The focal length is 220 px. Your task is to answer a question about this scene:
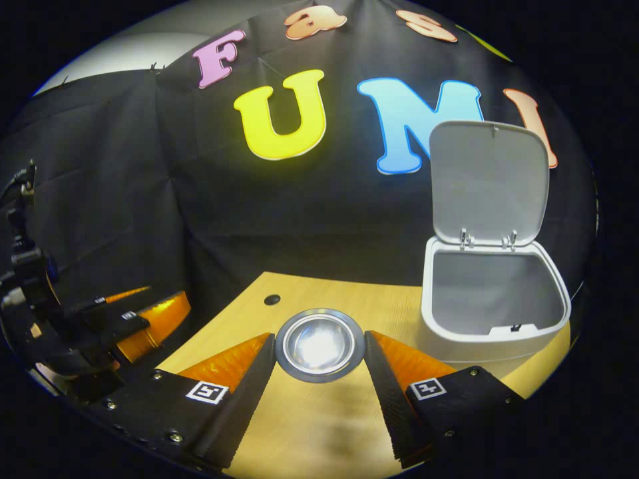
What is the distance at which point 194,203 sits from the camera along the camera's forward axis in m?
0.700

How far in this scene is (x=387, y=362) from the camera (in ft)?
0.298

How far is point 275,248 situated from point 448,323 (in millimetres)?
554

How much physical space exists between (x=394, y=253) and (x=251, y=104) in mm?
634

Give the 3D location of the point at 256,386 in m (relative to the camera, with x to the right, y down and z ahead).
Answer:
(-0.032, 0.084, 0.080)

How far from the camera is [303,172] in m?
0.538

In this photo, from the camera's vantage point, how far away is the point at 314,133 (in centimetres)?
46.9

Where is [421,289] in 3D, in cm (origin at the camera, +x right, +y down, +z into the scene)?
(28.9, 15.8, 54.2)

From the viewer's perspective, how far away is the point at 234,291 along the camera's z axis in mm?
846

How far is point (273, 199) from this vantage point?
0.603 meters

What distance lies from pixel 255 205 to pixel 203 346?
49.5cm

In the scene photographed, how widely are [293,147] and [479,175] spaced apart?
0.441m

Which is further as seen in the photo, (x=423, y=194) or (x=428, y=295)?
(x=423, y=194)

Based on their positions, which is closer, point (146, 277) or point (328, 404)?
point (328, 404)

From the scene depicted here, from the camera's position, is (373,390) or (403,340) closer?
(373,390)

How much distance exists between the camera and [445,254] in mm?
267

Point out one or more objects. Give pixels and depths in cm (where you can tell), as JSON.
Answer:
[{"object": "pop can", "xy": [319, 343], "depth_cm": 11.9}, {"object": "wooden table", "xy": [325, 426]}, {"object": "white bin", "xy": [430, 312], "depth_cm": 16.0}]

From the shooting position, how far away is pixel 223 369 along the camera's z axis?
80 millimetres
